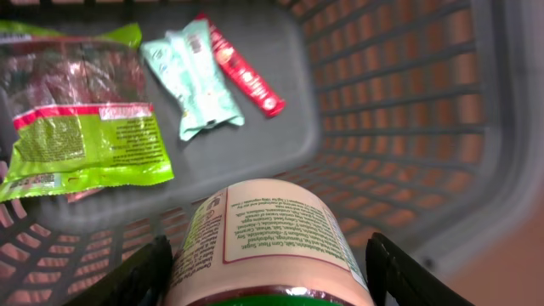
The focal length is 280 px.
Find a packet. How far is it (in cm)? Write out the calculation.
Location: (87, 147)
Endpoints: (70, 38), (86, 190)
Span in the image = sqrt((86 - 70)**2 + (190 - 38)**2) = 153 px
Real span ~ 14.1 cm
Depth = focal length * real span / span in the image = 280 * 14.1 / 153 = 25.8 cm
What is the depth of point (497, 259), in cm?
43.4
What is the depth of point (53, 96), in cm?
24.1
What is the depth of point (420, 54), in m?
0.283
